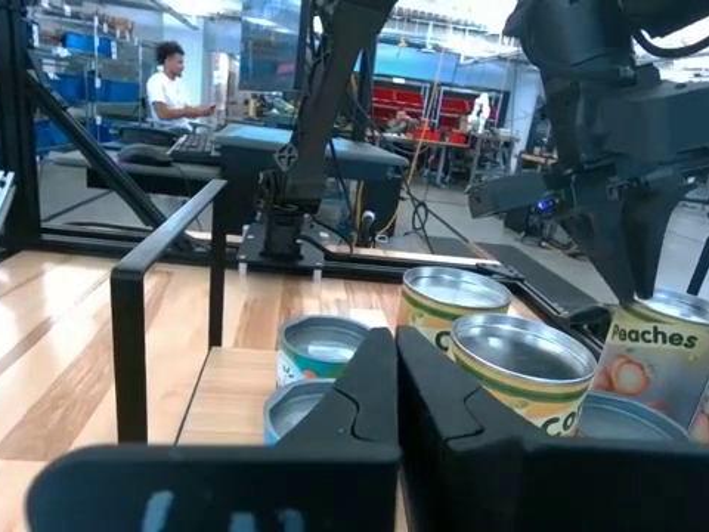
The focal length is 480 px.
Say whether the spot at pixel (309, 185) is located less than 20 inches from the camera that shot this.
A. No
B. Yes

A

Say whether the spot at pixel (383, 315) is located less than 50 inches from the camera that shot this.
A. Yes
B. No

A

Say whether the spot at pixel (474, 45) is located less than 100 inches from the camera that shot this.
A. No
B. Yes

A

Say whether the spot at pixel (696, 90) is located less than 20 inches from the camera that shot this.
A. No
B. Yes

B

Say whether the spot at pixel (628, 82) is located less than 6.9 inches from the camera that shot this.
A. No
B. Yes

A

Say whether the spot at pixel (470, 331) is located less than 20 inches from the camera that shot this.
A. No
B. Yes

B

